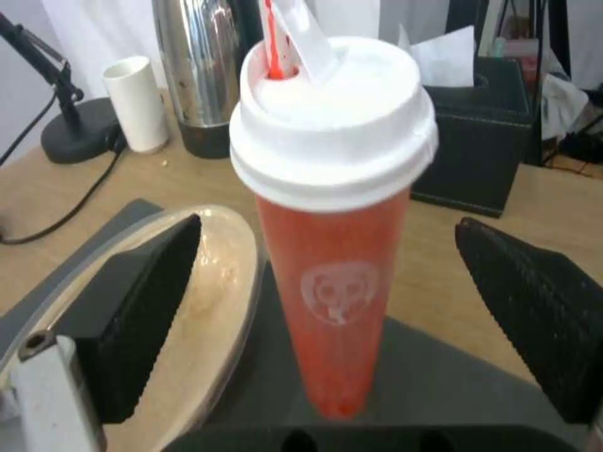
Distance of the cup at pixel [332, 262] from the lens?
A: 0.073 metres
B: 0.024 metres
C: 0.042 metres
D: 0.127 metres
D
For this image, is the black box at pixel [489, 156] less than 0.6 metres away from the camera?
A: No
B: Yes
B
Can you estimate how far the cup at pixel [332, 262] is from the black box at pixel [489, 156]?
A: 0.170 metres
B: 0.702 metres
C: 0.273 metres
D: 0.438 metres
C
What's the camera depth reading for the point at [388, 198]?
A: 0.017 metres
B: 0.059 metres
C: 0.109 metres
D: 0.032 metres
C
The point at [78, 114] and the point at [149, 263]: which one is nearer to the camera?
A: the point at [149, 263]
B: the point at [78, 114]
A
